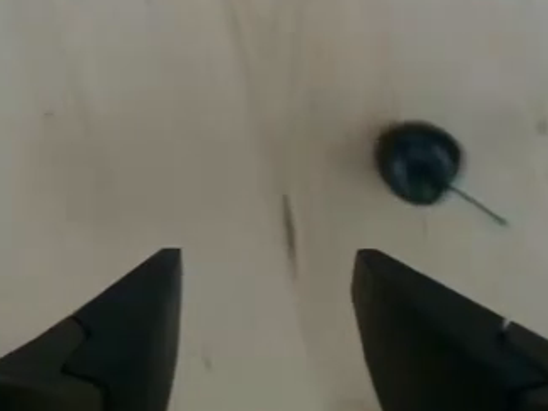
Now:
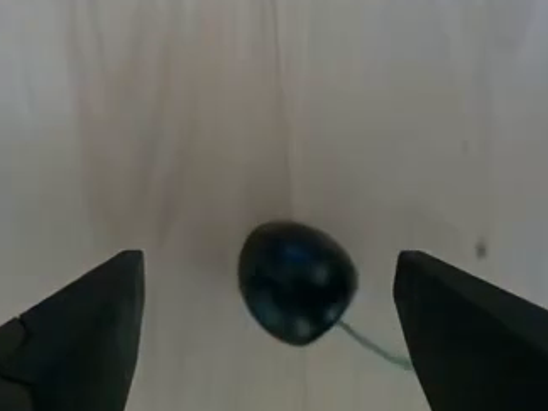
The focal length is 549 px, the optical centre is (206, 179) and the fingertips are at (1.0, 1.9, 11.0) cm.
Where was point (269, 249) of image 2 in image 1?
[396, 141]
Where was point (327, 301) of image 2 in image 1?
[442, 170]
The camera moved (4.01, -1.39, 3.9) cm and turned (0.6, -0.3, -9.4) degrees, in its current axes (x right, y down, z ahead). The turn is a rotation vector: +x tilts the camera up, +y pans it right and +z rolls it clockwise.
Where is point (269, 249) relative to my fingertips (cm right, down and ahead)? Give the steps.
In image 1: (396, 141)
Lens distortion: small
With the camera's turn undone = (396, 141) rotated by (-0.6, 0.3, 9.4) degrees = (402, 178)
Parallax in x = 402 − 269 = 133 px
Pixels from centre = 402 − 206 = 196 px
Depth = (focal length × move right − pixels from centre × move ahead) ÷ parallax = (549 × 4.01 − 196 × 3.9) ÷ 133 = (2201.49 − 764.4) ÷ 133 = 1437.09 ÷ 133 = 10.8 cm
Right of the camera = (x − centre x) × depth ÷ focal length = (269 − 206) × 10.8 ÷ 549 = 1.2 cm
Down from the camera = (y − centre y) × depth ÷ focal length = (249 − 179) × 10.8 ÷ 549 = 1.4 cm
From the fingertips = (right, down, depth) − fingertips = (1.2, 1.4, 10.8) − (1.0, 1.9, 11.0) = (0.2, -0.5, -0.2) cm
Between the fingers? yes
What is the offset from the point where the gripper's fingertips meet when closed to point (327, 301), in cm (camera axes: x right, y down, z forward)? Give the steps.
In image 1: (442, 170)
Lens distortion: small
With the camera's turn undone = (442, 170) rotated by (-0.6, 0.3, 9.4) degrees = (443, 215)
Parallax in x = 443 − 327 = 116 px
Pixels from centre = 443 − 206 = 237 px
Depth = (focal length × move right − pixels from centre × move ahead) ÷ parallax = (549 × 4.01 − 237 × 3.9) ÷ 116 = (2201.49 − 924.3) ÷ 116 = 1277.19 ÷ 116 = 11.0 cm
Right of the camera = (x − centre x) × depth ÷ focal length = (327 − 206) × 11.0 ÷ 549 = 2.4 cm
Down from the camera = (y − centre y) × depth ÷ focal length = (301 − 179) × 11.0 ÷ 549 = 2.4 cm
From the fingertips = (right, down, depth) − fingertips = (2.4, 2.4, 11.0) − (1.0, 1.9, 11.0) = (1.4, 0.5, 0.0) cm
Between the fingers? yes
